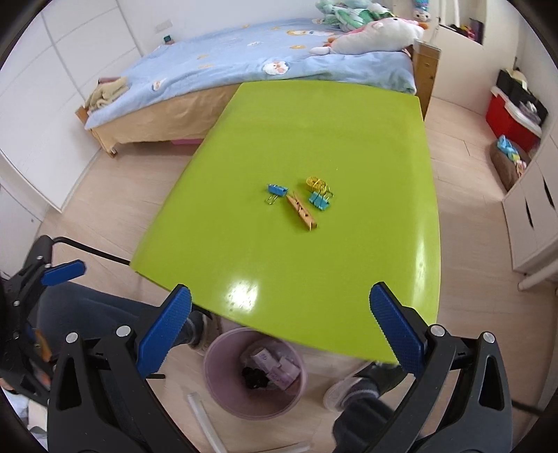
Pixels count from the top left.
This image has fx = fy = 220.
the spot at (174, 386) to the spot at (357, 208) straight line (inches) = 30
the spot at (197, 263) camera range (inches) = 11
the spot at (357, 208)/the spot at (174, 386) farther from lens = spot at (174, 386)
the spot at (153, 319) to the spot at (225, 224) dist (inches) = 9
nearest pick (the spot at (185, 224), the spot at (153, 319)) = spot at (153, 319)
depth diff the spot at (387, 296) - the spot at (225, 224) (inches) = -8
